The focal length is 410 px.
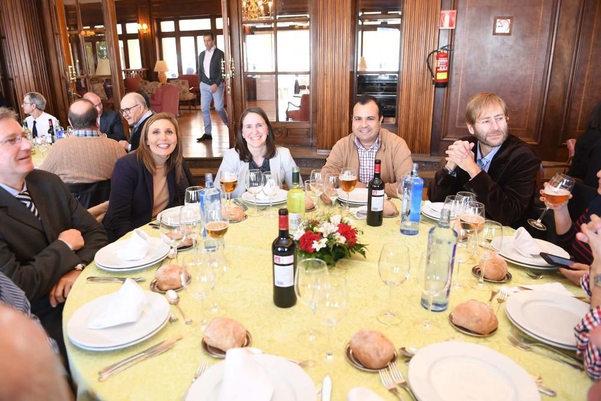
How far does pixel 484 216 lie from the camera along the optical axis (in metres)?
1.50

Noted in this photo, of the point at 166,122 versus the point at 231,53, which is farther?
the point at 231,53

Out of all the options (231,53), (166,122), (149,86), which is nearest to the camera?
(166,122)

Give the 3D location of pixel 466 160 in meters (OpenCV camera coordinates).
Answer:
(0.89, -0.21, 2.18)

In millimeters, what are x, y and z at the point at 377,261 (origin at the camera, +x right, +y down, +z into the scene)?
(289, 229, 1541)

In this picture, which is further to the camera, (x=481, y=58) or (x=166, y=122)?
(x=481, y=58)

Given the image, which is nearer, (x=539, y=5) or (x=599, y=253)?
(x=599, y=253)

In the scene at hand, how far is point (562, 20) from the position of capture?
4301mm

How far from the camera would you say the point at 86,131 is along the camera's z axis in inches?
126

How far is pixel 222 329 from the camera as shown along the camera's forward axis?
3.43 ft

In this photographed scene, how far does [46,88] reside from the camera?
6379 millimetres

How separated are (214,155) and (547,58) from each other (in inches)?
165

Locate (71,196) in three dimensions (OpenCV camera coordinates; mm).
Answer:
(-1107, -20, 1973)

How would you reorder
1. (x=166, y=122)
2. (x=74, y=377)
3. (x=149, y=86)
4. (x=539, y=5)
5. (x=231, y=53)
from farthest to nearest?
(x=149, y=86) > (x=231, y=53) > (x=539, y=5) > (x=166, y=122) > (x=74, y=377)

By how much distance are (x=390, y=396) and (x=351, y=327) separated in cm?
26

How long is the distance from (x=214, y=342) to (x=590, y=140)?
3.84m

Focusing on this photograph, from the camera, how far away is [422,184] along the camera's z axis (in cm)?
183

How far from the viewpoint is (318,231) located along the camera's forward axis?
1.41 m

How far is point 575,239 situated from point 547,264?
51 centimetres

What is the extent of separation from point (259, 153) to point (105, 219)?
1.06m

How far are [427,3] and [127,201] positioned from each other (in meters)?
3.85

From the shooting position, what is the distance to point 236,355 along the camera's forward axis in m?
0.85

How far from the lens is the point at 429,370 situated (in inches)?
36.9
